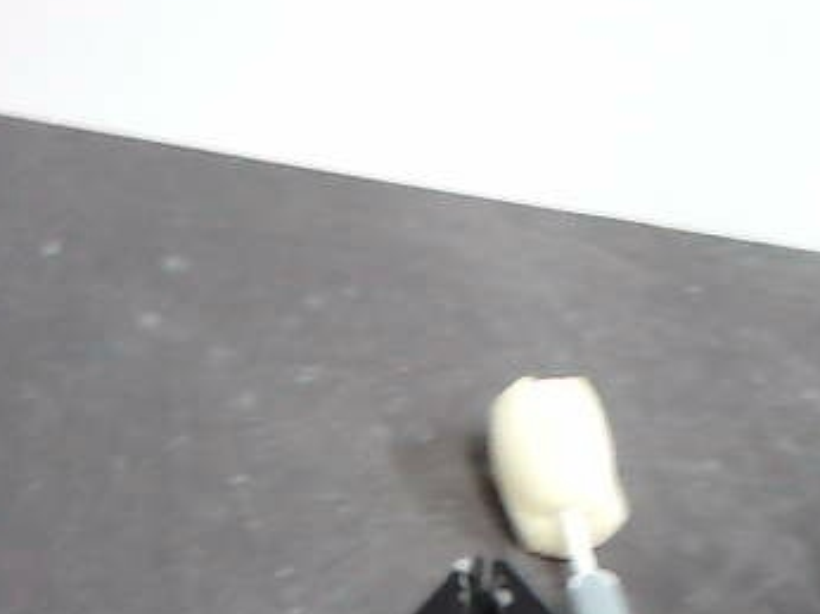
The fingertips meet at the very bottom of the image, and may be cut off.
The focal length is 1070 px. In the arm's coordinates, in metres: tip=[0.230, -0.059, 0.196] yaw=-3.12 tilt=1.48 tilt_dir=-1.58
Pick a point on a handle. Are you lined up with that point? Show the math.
Handle: at (598, 603)
Going straight down, the gripper lands: below the image
Gap right in the image ≈ 0.092 m
Gap up in the image ≈ 0.228 m
Image right, in the arm's axes = (cos(yaw), sin(yaw)) = (cos(-3.12), sin(-3.12)) = (-1.000, -0.022)
Image up, in the arm's axes = (-sin(yaw), cos(yaw)) = (0.022, -1.000)
Move = gap right · image right + gap up · image up = 0.092 · (-1.000, -0.022) + 0.228 · (0.022, -1.000) = (-0.087, -0.230) m
New position = tip + move = (0.230, -0.059) + (-0.087, -0.230) = (0.143, -0.289) m
Length of the move = √((-0.087)² + (-0.230)²) = 0.246 m
Lined up (within 0.02 m)? 0.246 ≥ 0.02, so no
